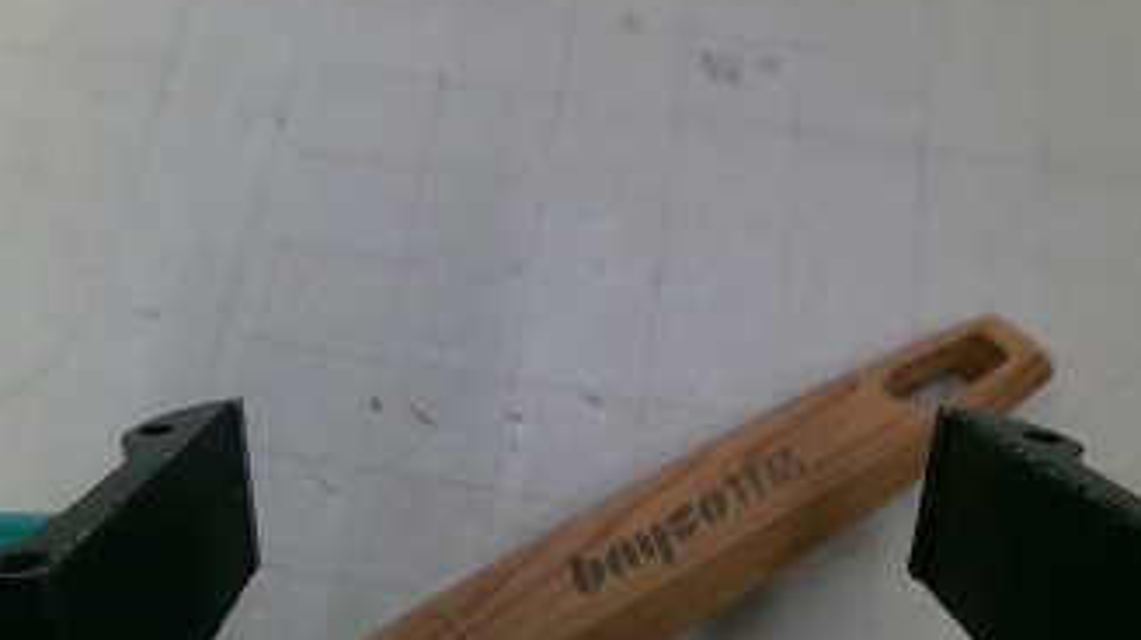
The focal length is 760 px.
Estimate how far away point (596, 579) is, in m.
0.107
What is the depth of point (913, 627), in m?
0.125
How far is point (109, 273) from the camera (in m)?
0.142
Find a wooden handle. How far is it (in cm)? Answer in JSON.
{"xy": [683, 544], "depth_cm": 10.9}
